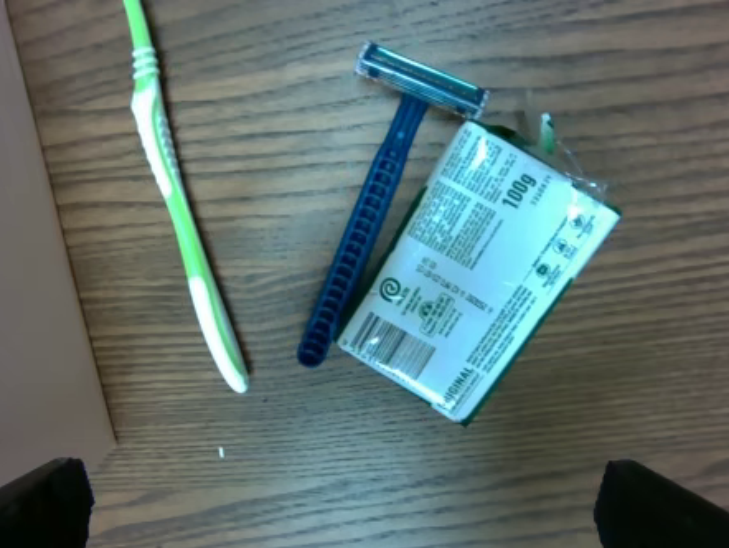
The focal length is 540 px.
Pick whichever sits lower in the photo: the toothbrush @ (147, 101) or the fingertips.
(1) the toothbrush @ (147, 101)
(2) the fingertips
2
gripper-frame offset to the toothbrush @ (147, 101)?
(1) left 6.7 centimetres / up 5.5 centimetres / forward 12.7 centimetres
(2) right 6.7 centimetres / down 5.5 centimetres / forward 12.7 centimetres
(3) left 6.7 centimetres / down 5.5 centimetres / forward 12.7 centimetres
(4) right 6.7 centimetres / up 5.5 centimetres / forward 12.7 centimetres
1
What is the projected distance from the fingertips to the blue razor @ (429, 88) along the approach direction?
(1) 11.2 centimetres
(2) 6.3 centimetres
1
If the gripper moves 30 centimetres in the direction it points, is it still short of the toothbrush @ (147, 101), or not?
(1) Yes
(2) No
2
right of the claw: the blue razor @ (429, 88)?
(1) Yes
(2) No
1
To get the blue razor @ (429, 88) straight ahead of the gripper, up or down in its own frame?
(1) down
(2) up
2
